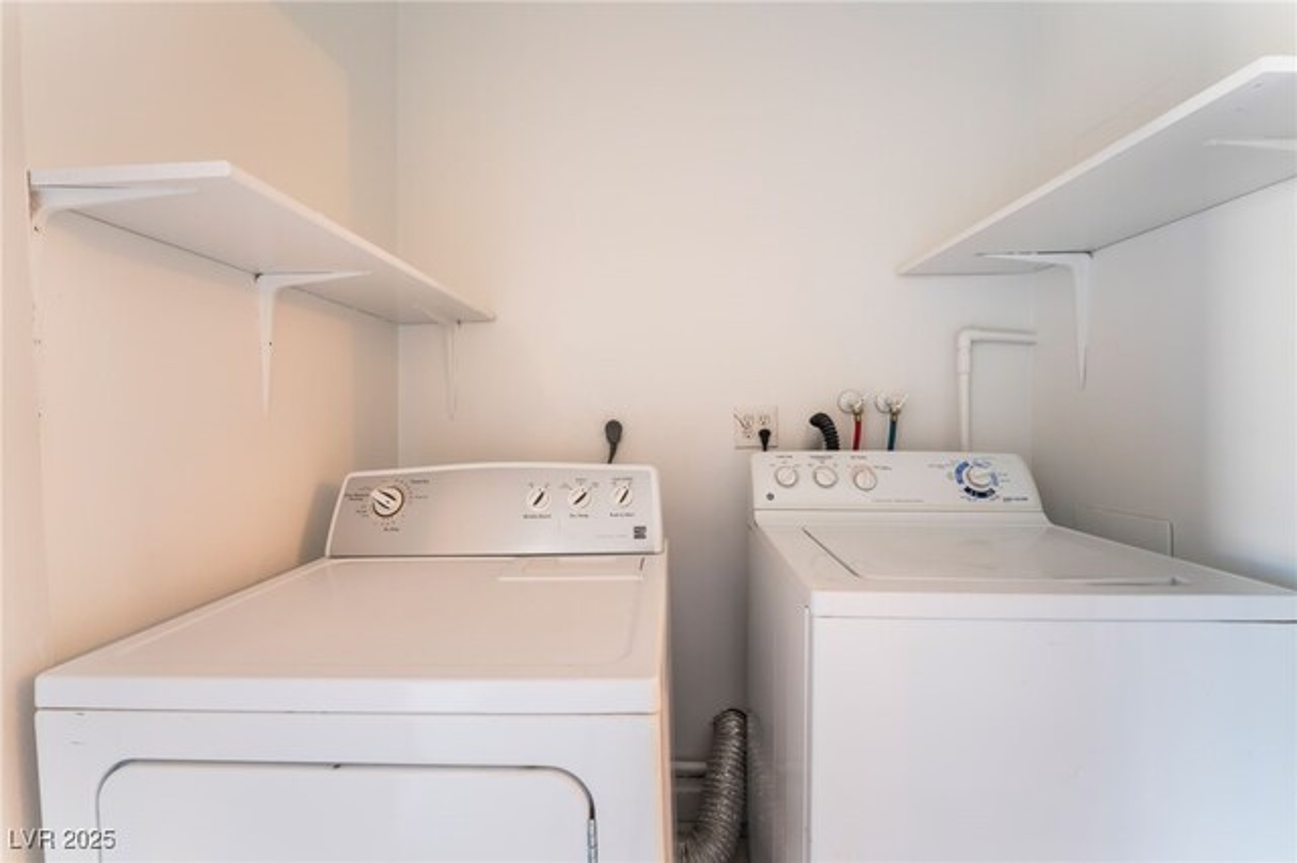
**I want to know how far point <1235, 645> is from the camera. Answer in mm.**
809

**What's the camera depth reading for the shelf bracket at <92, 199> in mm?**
778

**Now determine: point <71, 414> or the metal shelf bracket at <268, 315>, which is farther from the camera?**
metal shelf bracket at <268, 315>

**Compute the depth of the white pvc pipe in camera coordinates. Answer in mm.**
1561

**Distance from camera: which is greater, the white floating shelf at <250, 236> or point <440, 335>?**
point <440, 335>

